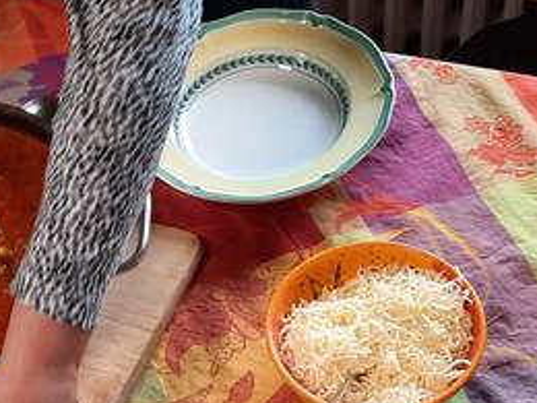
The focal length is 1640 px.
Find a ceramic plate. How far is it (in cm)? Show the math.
Location: (275, 106)
Edge pixels: (160, 166), (381, 54)
Apparent size = sqrt((381 - 160)^2 + (166 - 54)^2) = 248 px
True size: about 21.0 cm
Distance = focal length * true size / apparent size = 1640 * 21.0 / 248 = 138.9 cm
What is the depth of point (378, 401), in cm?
120.1
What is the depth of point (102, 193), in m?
1.124
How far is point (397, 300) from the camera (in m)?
1.229
